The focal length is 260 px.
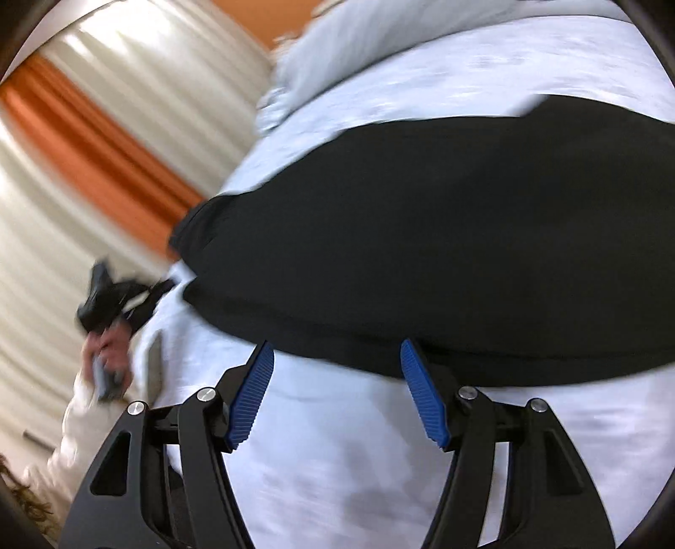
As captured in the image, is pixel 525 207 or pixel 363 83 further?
pixel 363 83

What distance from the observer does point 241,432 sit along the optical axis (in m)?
0.07

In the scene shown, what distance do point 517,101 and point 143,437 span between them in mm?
367

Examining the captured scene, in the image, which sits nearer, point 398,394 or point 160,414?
point 160,414

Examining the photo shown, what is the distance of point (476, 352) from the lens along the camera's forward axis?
11.3 cm

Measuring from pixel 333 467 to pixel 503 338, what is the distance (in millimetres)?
123

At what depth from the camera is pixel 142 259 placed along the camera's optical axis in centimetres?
109.2

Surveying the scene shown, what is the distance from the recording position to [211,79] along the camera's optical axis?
1302 millimetres

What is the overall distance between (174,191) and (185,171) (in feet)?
0.59

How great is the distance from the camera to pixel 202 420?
0.198 feet

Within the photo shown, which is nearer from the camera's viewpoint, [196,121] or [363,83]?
[363,83]

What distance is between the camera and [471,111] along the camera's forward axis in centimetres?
22.0

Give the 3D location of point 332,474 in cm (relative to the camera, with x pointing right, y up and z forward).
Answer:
(-0.3, -12.3, 12.7)

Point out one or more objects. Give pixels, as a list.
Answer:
- pants [443, 237]

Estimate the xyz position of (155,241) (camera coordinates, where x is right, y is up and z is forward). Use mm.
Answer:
(-963, 184, 1133)

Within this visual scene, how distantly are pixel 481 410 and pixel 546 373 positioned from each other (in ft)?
0.19

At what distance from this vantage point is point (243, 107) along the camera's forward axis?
1.53m

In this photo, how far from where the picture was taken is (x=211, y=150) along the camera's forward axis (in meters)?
1.40
